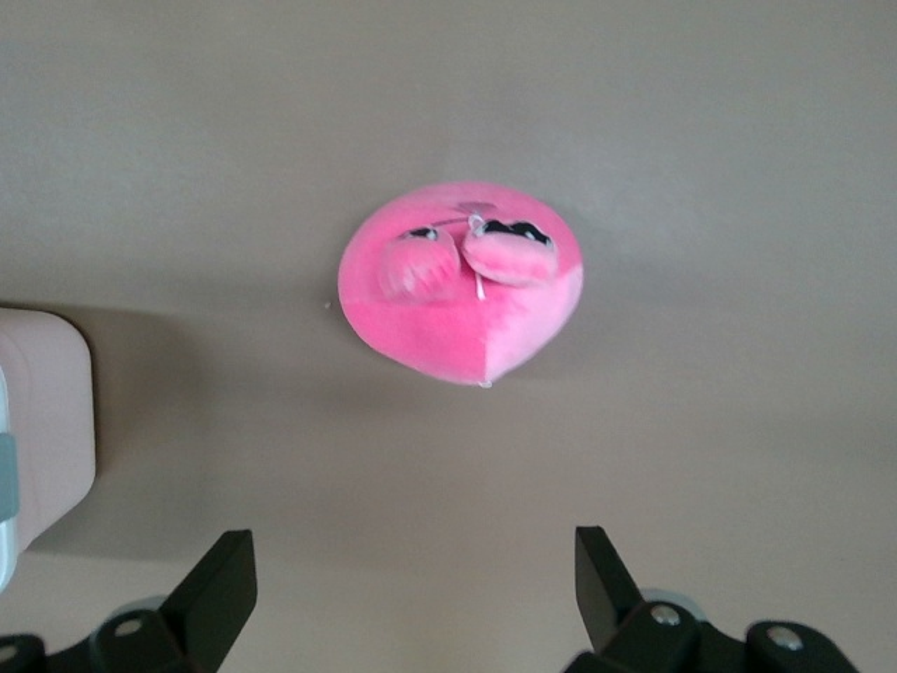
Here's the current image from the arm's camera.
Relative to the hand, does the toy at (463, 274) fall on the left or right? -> right
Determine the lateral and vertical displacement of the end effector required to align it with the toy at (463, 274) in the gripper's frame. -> right by 2.0cm; up by 7.9cm
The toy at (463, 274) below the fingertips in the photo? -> no
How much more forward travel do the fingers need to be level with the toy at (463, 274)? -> 18.6cm
